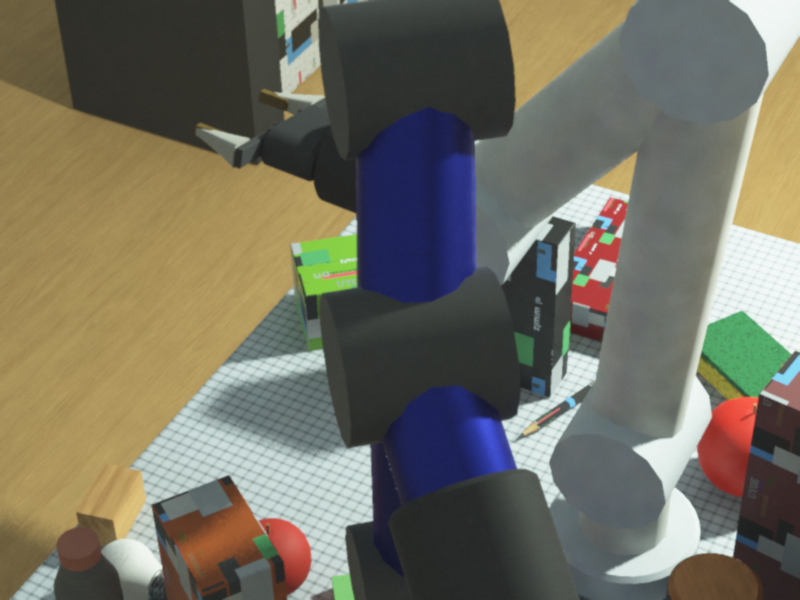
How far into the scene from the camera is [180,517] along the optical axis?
1177mm

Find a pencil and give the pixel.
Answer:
(558, 410)

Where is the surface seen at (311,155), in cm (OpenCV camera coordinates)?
(-6.3, -10.4, 119.8)

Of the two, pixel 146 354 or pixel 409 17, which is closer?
pixel 409 17

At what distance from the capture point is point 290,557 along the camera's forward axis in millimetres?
1287

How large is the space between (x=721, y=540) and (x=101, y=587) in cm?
50.2

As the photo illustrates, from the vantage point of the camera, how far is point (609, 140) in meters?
1.07

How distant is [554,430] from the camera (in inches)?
57.34

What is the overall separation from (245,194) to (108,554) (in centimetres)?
153.8

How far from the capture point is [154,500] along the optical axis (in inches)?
55.23

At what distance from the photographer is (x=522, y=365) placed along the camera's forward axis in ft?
4.86

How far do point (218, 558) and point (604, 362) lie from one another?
307 mm

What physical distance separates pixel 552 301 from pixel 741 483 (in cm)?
21.8

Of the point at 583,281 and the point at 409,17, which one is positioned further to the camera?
the point at 583,281

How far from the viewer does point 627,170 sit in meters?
2.82

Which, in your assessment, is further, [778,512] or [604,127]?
[778,512]

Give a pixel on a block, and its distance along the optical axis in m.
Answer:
(112, 503), 1.353 m

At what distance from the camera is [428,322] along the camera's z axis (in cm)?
77.9

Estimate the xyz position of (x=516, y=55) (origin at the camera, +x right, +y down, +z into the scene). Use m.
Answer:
(0.216, -0.454, 3.102)
